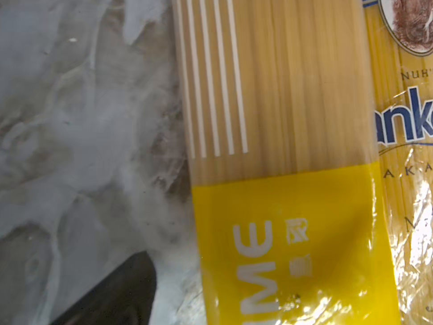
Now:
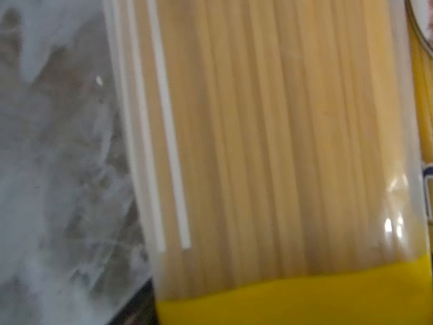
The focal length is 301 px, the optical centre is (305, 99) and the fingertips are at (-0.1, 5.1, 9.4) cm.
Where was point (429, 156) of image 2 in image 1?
[395, 101]
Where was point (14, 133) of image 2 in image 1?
[117, 78]
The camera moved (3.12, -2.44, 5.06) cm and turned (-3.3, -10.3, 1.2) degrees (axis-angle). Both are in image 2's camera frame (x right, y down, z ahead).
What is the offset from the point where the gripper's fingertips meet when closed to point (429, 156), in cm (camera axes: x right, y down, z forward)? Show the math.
Same point in image 1: (395, 101)
Lens distortion: small
Without the rotation = (395, 101) rotated by (3.3, 10.3, -1.2) degrees = (458, 80)
Disparity in y = 80 - 156 = -76 px
Pixels from centre = 80 - 99 = -19 px
Depth = (focal length * move down - pixels from centre * move ahead) / disparity = (301 * (-2.44) - (-19) * 5.06) / (-76) = (-734.44 - (-96.14)) / (-76) = -638.3 / (-76) = 8.4 cm
Right of the camera = (x - centre x) * depth / focal length = (429 - 305) * 8.4 / 301 = 3.5 cm
Down from the camera = (y - centre y) * depth / focal length = (156 - 99) * 8.4 / 301 = 1.6 cm
From the fingertips = (right, down, depth) - fingertips = (3.5, 1.6, 8.4) - (-0.1, 5.1, 9.4) = (3.6, -3.5, -1.0) cm
If I closed now, would that point be between the fingertips? no
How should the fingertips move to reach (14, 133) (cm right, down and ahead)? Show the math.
Same point in image 1: (117, 78)
Lens distortion: small
Without the rotation = (117, 78) rotated by (3.3, 10.3, -1.2) degrees = (184, 66)
Disparity in x = 184 - 14 = 170 px
Pixels from centre = 184 - 305 = -121 px
Depth = (focal length * move right - pixels from centre * move ahead) / disparity = (301 * 3.12 - (-121) * 5.06) / 170 = (939.12 - (-612.26)) / 170 = 1551.38 / 170 = 9.1 cm
Right of the camera = (x - centre x) * depth / focal length = (14 - 305) * 9.1 / 301 = -8.8 cm
Down from the camera = (y - centre y) * depth / focal length = (133 - 99) * 9.1 / 301 = 1.0 cm
From the fingertips = (right, down, depth) - fingertips = (-8.8, 1.0, 9.1) - (-0.1, 5.1, 9.4) = (-8.7, -4.1, -0.3) cm
If I closed now, would that point be between the fingertips? no
